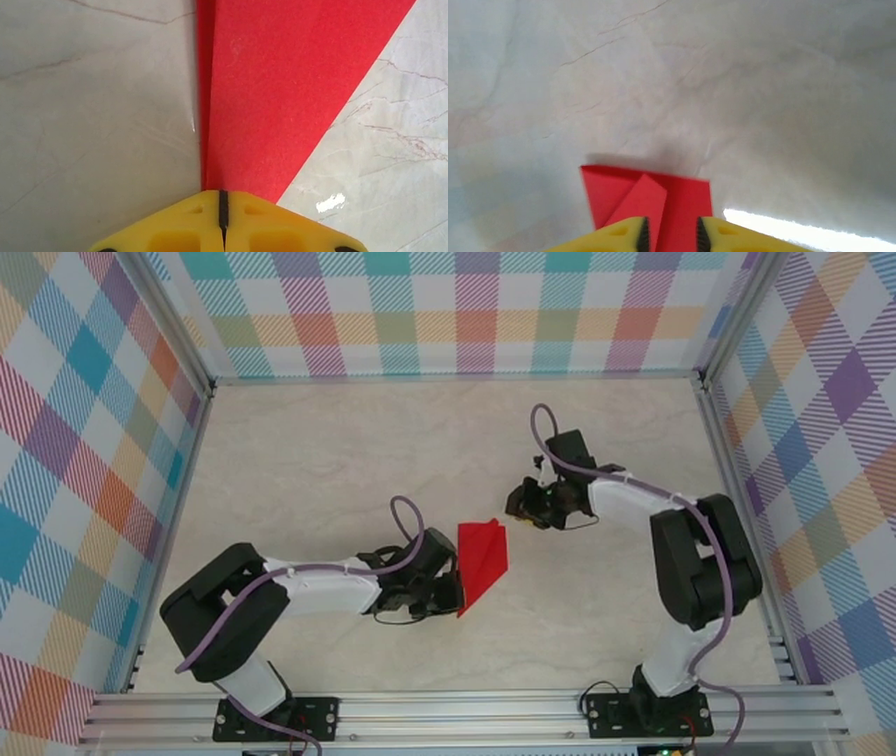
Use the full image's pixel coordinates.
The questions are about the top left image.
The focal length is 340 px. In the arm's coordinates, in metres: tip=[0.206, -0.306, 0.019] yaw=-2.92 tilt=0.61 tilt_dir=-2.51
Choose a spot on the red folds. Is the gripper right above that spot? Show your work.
Red folds: at (297, 45)
Spot straight below the gripper: (218, 204)
Offset right in the image: about 0.023 m
Offset up in the image: about 0.043 m
Image right, in the arm's axes = (cos(yaw), sin(yaw)) = (cos(-2.92), sin(-2.92)) = (-0.976, -0.220)
Image up, in the arm's axes = (-sin(yaw), cos(yaw)) = (0.220, -0.976)
Move = offset right * image right + offset up * image up = 0.023 * (-0.976, -0.220) + 0.043 * (0.220, -0.976) = (-0.013, -0.047) m
Goal = tip + move = (0.206, -0.306) + (-0.013, -0.047) = (0.193, -0.353) m
Length of the move = sqrt((-0.013)^2 + (-0.047)^2) = 0.049 m
Lined up (within 0.02 m)? 0.049 >= 0.02, so no
